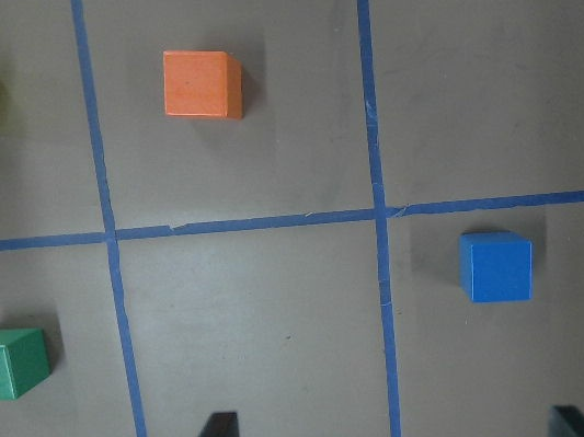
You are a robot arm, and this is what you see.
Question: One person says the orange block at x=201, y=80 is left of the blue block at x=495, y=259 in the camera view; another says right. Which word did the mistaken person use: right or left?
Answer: Right

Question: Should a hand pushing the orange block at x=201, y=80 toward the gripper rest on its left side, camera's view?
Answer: Yes

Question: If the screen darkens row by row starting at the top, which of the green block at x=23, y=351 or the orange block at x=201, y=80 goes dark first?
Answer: The orange block

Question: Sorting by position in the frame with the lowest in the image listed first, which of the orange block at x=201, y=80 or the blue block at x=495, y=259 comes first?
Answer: The blue block

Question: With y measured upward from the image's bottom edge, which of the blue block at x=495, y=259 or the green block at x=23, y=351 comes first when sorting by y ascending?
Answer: The green block

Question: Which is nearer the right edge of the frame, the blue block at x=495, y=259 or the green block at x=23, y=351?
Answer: The blue block

